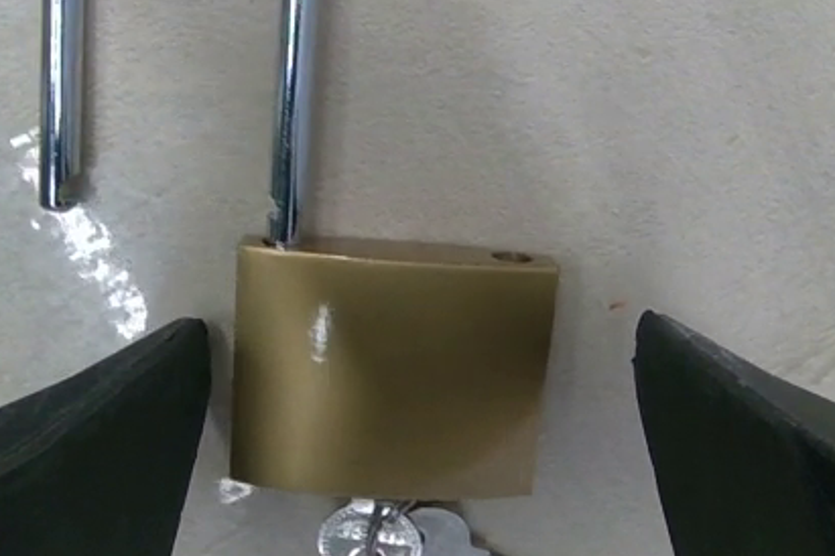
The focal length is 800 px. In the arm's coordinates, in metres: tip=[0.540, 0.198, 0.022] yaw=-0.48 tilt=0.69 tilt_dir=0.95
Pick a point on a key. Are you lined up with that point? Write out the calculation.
Key: at (370, 542)
Going straight down, the gripper lands at: (416, 331)
Gap right in the picture ≈ -0.010 m
Gap up in the picture ≈ -0.047 m
Picture right, in the arm's axes = (cos(yaw), sin(yaw)) = (cos(-0.48), sin(-0.48)) = (0.887, -0.462)
Picture up, in the arm's axes = (-sin(yaw), cos(yaw)) = (0.462, 0.887)
Move = gap right × picture right + gap up × picture up = -0.010 × (0.887, -0.462) + (-0.047) × (0.462, 0.887) = (-0.031, -0.037) m
Target = tip + move = (0.540, 0.198) + (-0.031, -0.037) = (0.509, 0.161) m
Distance to move = √((-0.031)² + (-0.037)²) = 0.048 m
Lined up (within 0.02 m)? 0.048 ≥ 0.02, so no
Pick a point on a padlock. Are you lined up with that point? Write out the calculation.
Padlock: at (393, 360)
Going straight down, the gripper lands at: (416, 331)
Gap right in the picture ≈ -0.006 m
Gap up in the picture ≈ -0.002 m
Picture right, in the arm's axes = (cos(yaw), sin(yaw)) = (cos(-0.48), sin(-0.48)) = (0.887, -0.462)
Picture up, in the arm's axes = (-sin(yaw), cos(yaw)) = (0.462, 0.887)
Move = gap right × picture right + gap up × picture up = -0.006 × (0.887, -0.462) + (-0.002) × (0.462, 0.887) = (-0.006, 0.001) m
Target = tip + move = (0.540, 0.198) + (-0.006, 0.001) = (0.534, 0.199) m
Distance to move = √((-0.006)² + 0.001²) = 0.006 m
Lined up (within 0.02 m)? 0.006 < 0.02, so yes
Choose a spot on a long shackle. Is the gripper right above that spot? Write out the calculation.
Long shackle: at (68, 1)
Going straight down, the gripper lands at: (416, 331)
Gap right in the picture ≈ -0.059 m
Gap up in the picture ≈ 0.059 m
Picture right, in the arm's axes = (cos(yaw), sin(yaw)) = (cos(-0.48), sin(-0.48)) = (0.887, -0.462)
Picture up, in the arm's axes = (-sin(yaw), cos(yaw)) = (0.462, 0.887)
Move = gap right × picture right + gap up × picture up = -0.059 × (0.887, -0.462) + 0.059 × (0.462, 0.887) = (-0.025, 0.080) m
Target = tip + move = (0.540, 0.198) + (-0.025, 0.080) = (0.515, 0.278) m
Distance to move = √((-0.025)² + 0.080²) = 0.084 m
Lined up (within 0.02 m)? 0.084 ≥ 0.02, so no
